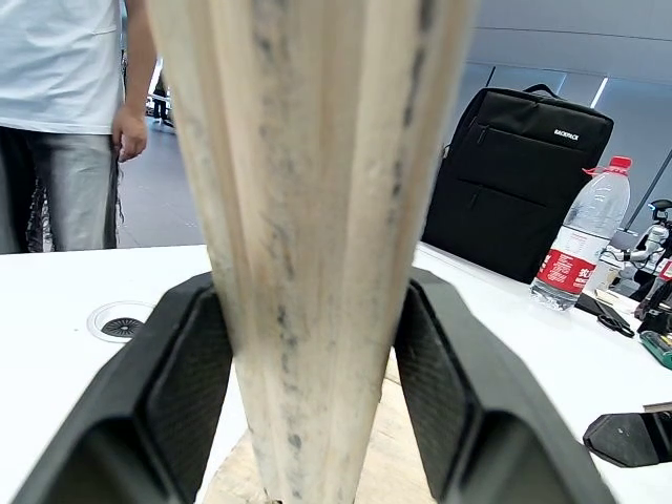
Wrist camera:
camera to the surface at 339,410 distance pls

That's 81 millimetres.

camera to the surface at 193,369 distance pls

That's 63 millimetres.

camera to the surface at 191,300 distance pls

That's 68 millimetres.

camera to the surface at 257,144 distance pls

That's 51 millimetres.

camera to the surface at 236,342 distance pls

That's 77 millimetres.

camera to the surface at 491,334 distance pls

That's 60 millimetres.

